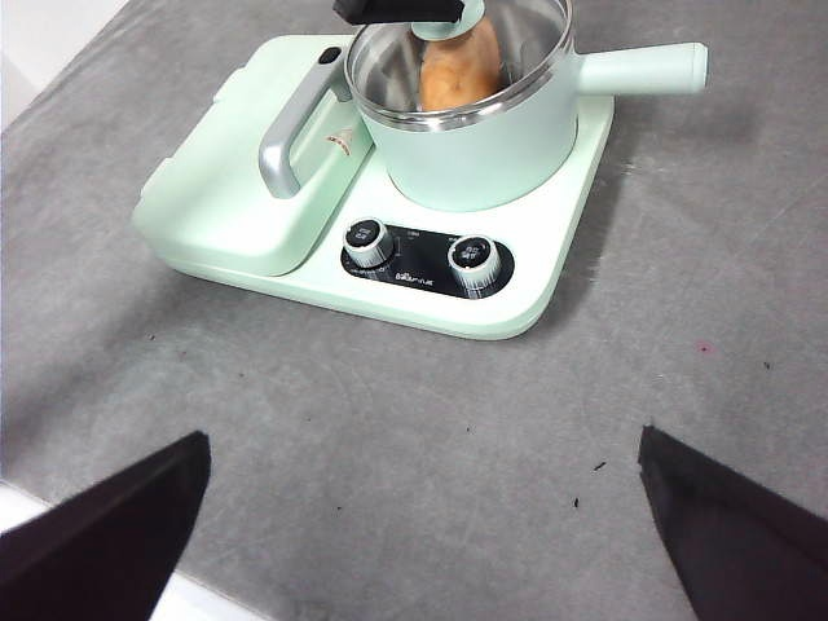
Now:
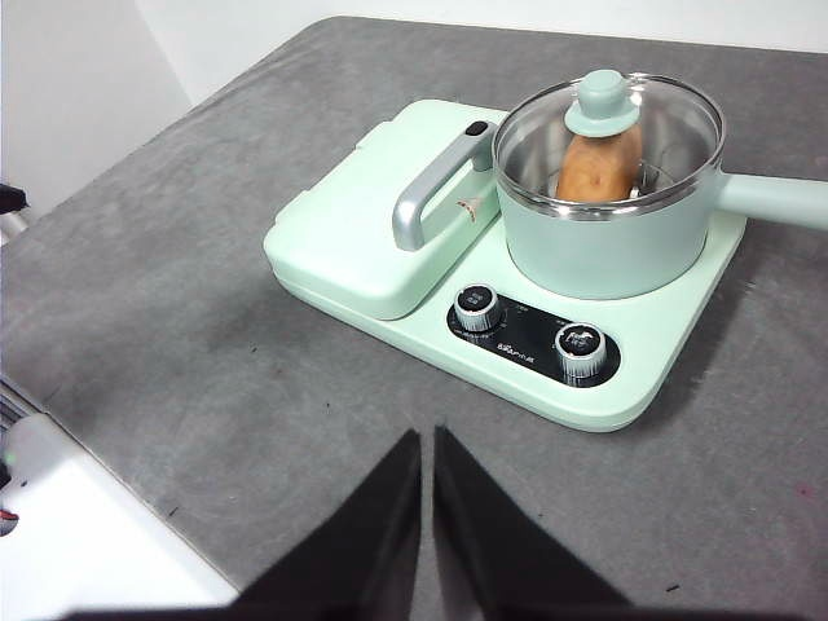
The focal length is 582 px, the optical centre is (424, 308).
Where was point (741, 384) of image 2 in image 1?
[634, 263]
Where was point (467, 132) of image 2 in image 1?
[320, 61]
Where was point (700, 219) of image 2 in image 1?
[565, 106]
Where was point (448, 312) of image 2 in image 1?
[341, 253]
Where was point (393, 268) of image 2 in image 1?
[275, 219]
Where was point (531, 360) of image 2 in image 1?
[430, 283]
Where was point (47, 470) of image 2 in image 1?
out of view
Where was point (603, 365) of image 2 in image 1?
[498, 272]
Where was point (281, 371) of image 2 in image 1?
[186, 353]
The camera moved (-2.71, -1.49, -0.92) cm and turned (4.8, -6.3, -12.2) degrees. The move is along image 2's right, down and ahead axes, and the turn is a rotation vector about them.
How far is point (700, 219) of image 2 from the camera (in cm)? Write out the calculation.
In image 1: (565, 106)
Lens distortion: small
With the camera's turn undone = (565, 106) rotated by (-4.8, 6.3, 12.2) degrees = (666, 194)
Parallax in x = 666 - 700 = -34 px
Pixels from centre = 666 - 424 = 242 px
Depth = (focal length * move right - pixels from centre * move ahead) / parallax = (582 * (-2.71) - 242 * (-0.92)) / (-34) = (-1577.22 - (-222.64)) / (-34) = -1354.58 / (-34) = 39.8 cm
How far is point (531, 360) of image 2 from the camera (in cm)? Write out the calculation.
In image 1: (430, 283)
Lens distortion: small
With the camera's turn undone = (430, 283) rotated by (-4.8, 6.3, 12.2) degrees = (494, 340)
Parallax in x = 494 - 531 = -37 px
Pixels from centre = 494 - 424 = 70 px
Depth = (focal length * move right - pixels from centre * move ahead) / parallax = (582 * (-2.71) - 70 * (-0.92)) / (-37) = (-1577.22 - (-64.4)) / (-37) = -1512.82 / (-37) = 40.9 cm
